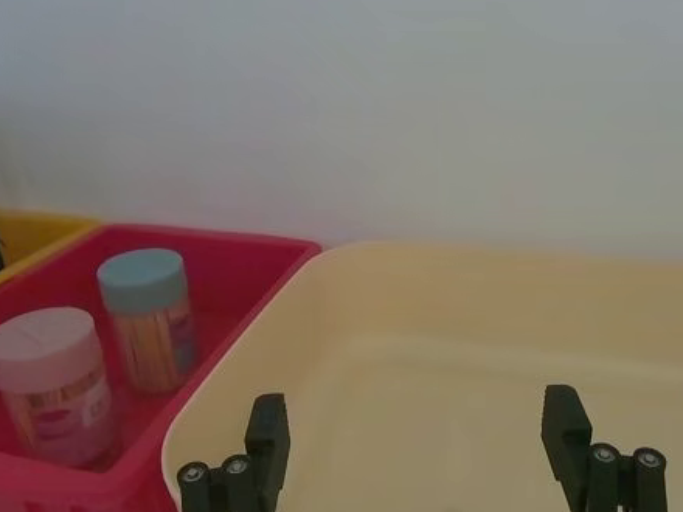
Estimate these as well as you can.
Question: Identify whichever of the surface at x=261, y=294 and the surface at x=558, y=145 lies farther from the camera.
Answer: The surface at x=261, y=294

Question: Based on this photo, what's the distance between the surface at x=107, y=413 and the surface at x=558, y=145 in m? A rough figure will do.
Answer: ~0.30 metres

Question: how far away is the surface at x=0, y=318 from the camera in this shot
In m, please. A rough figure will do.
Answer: ~0.38 metres

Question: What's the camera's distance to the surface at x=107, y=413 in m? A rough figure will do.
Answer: ~0.33 metres

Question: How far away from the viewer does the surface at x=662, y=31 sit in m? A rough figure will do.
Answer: ~0.32 metres

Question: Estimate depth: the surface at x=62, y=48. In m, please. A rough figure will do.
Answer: ~0.47 metres

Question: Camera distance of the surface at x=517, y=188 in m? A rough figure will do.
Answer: ~0.39 metres

